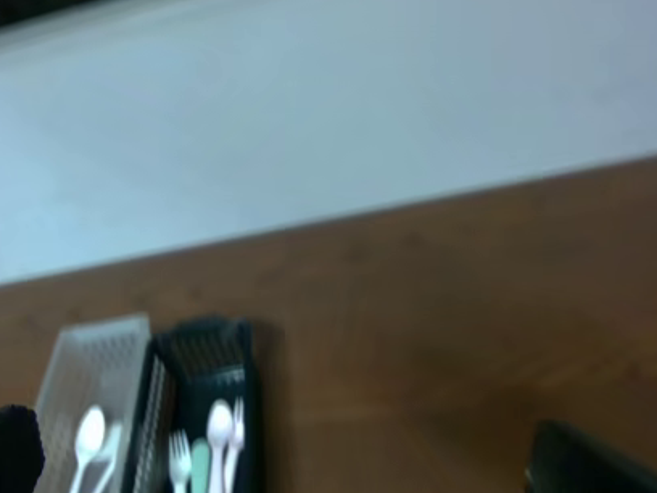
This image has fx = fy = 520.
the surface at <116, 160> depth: 73 centimetres.
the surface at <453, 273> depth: 72 centimetres.
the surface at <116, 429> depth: 63 centimetres.
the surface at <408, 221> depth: 80 centimetres.
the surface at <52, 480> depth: 53 centimetres.
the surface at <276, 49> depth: 64 centimetres.
